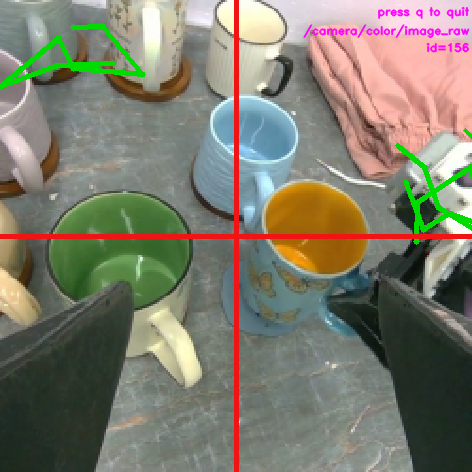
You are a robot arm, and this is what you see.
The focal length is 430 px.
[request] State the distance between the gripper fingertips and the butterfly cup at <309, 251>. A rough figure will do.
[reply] 27 centimeters
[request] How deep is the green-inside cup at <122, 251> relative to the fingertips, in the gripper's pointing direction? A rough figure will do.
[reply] 16 centimeters
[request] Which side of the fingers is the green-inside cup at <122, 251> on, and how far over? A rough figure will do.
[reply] left by 12 centimeters
